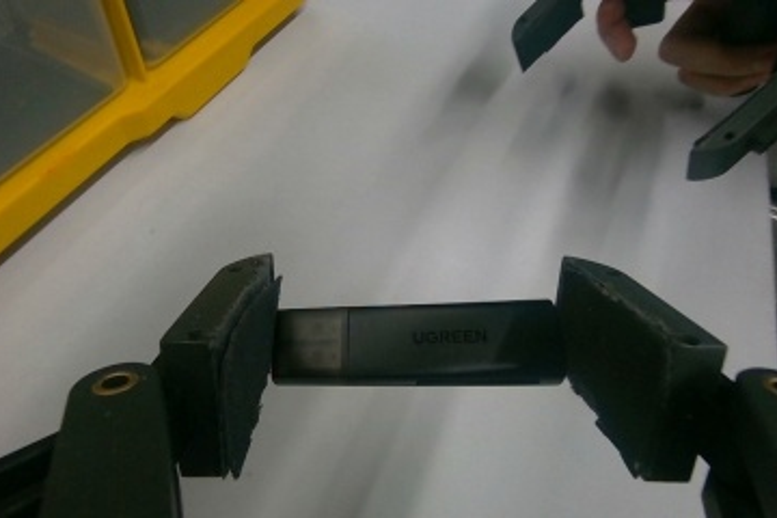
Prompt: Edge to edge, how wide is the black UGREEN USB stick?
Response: 1.4 cm

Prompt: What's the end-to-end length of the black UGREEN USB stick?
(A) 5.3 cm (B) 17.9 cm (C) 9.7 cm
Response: A

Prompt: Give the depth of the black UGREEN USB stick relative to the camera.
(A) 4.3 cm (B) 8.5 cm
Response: B

